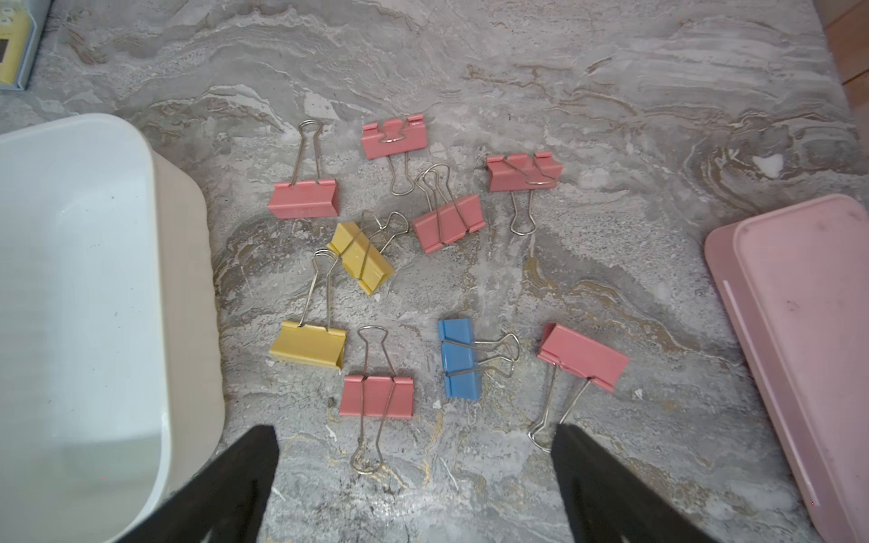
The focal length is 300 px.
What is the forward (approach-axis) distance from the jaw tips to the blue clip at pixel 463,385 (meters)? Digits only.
0.092
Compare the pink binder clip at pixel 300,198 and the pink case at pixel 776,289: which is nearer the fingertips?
pink binder clip
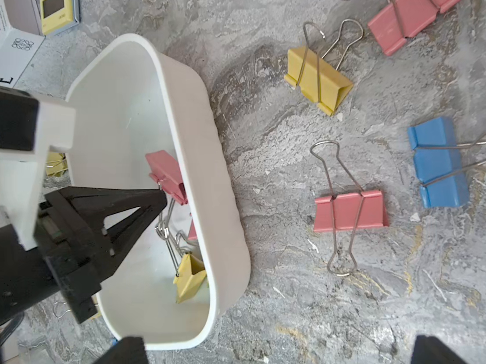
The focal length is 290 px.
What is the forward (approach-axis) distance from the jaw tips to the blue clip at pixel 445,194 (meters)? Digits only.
0.095
